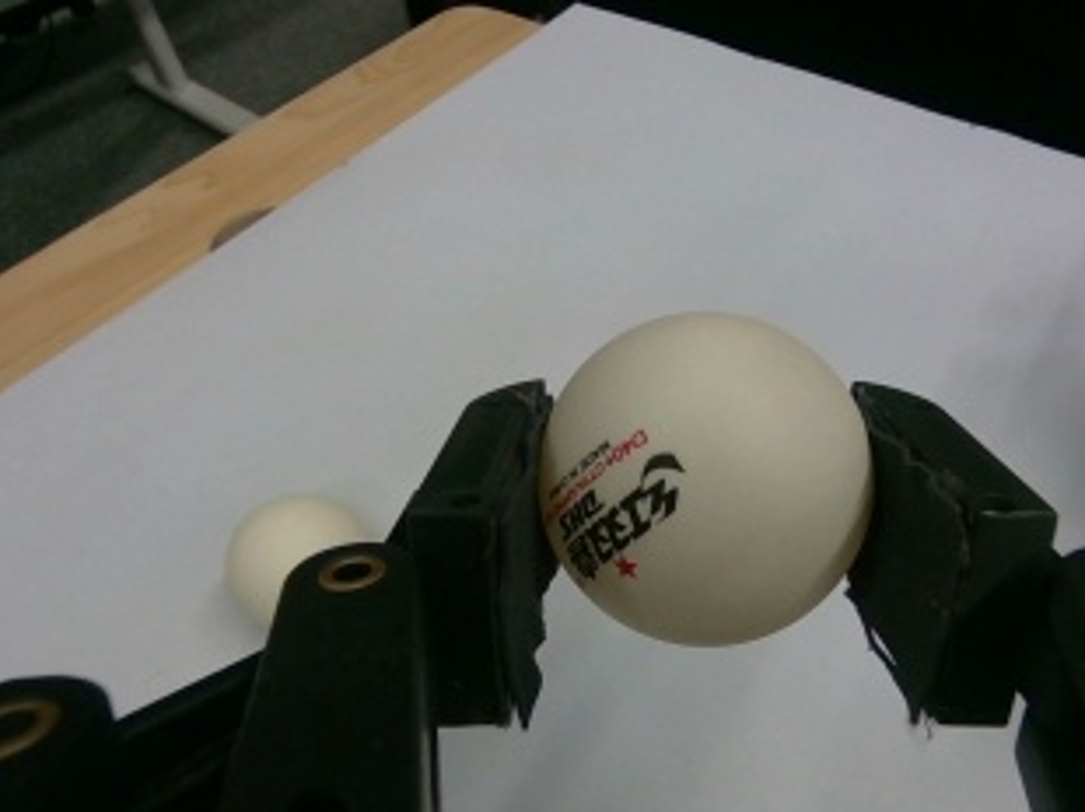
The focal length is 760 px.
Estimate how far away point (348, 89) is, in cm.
45.6
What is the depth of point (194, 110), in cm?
148.2
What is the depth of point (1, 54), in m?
1.675
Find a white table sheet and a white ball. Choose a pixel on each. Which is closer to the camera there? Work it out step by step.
White table sheet: pixel (645, 176), depth ~ 36.8 cm
White ball: pixel (705, 463), depth ~ 6.7 cm
Depths: 6.7 < 36.8
Closer: white ball
